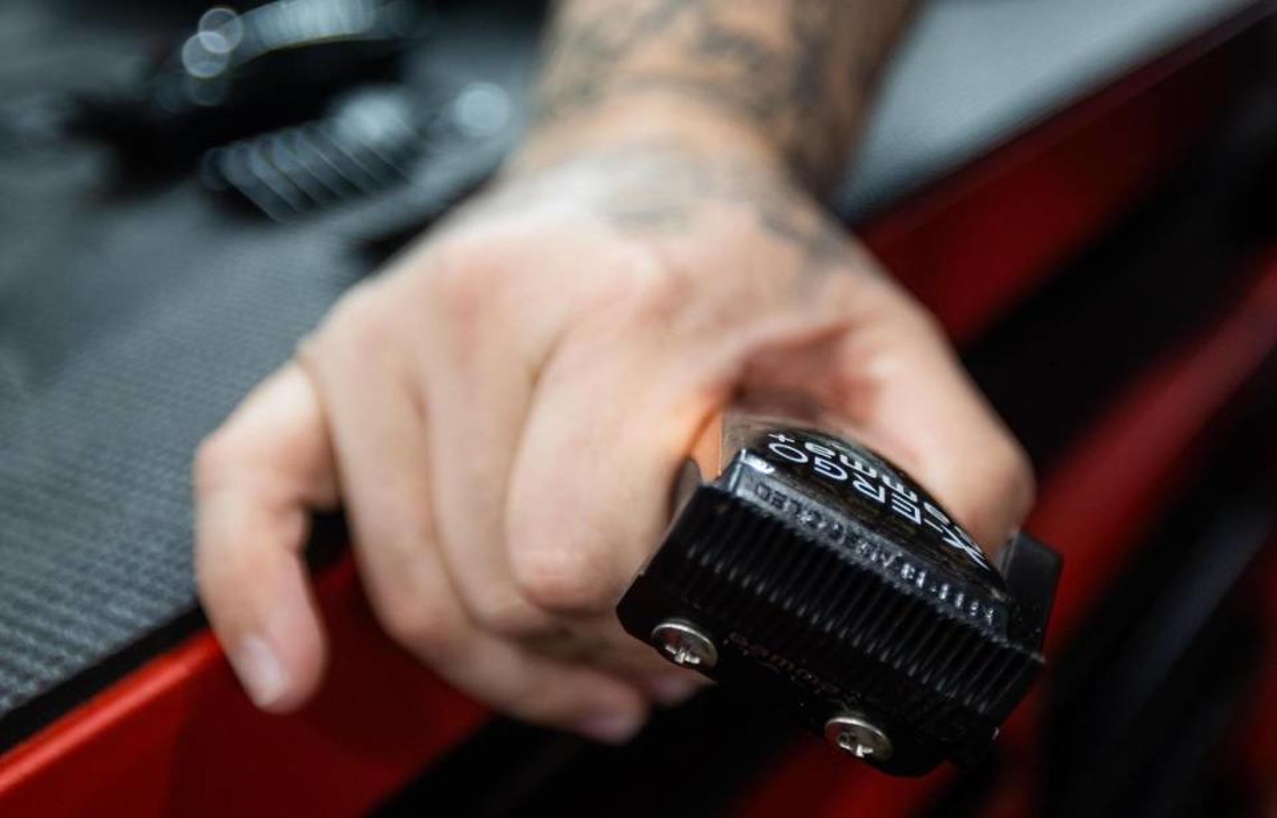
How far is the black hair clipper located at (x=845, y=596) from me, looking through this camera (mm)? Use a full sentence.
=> Measured from the camera, the black hair clipper located at (x=845, y=596) is 195 mm away.
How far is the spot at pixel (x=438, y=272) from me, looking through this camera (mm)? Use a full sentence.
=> Measured from the camera, the spot at pixel (x=438, y=272) is 247 mm away.
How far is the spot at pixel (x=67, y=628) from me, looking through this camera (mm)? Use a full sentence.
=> Measured from the camera, the spot at pixel (x=67, y=628) is 232 mm away.
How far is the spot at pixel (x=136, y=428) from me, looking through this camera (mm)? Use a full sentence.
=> Measured from the camera, the spot at pixel (x=136, y=428) is 276 mm away.
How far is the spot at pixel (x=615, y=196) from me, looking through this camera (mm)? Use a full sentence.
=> Measured from the camera, the spot at pixel (x=615, y=196) is 263 mm away.
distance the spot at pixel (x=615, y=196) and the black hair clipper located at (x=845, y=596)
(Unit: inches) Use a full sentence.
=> The estimated distance from the black hair clipper located at (x=845, y=596) to the spot at pixel (x=615, y=196) is 3.5 in.
